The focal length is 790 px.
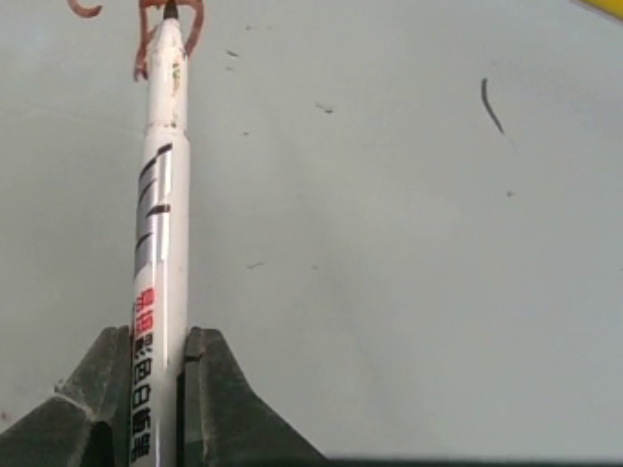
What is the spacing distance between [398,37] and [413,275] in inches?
2.34

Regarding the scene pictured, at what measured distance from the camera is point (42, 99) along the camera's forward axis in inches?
8.42

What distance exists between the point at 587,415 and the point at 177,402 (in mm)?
128

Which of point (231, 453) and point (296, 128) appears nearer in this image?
point (231, 453)

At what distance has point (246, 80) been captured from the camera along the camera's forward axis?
0.197m

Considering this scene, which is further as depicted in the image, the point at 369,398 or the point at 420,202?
the point at 369,398

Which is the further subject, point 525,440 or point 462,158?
point 525,440

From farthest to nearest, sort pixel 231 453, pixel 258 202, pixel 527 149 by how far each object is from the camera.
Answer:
1. pixel 258 202
2. pixel 527 149
3. pixel 231 453

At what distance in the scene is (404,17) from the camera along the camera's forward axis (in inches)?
7.19

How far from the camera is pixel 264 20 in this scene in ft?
0.626

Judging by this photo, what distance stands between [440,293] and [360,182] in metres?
0.035

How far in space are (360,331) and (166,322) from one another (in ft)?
0.297

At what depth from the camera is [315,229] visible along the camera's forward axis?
20.8 cm

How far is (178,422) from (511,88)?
0.111m

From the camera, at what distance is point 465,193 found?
0.638ft

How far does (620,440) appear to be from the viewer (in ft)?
0.682

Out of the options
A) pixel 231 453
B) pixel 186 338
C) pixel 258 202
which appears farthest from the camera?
pixel 258 202

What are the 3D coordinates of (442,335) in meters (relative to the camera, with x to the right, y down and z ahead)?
(0.033, 0.026, 0.210)

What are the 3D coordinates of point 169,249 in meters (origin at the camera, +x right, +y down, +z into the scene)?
(-0.026, 0.003, 0.142)

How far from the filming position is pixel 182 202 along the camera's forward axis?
0.487 ft

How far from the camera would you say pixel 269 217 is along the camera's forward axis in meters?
0.210

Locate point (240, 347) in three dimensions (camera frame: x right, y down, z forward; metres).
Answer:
(-0.021, 0.033, 0.228)

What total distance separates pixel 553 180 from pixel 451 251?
1.14 inches
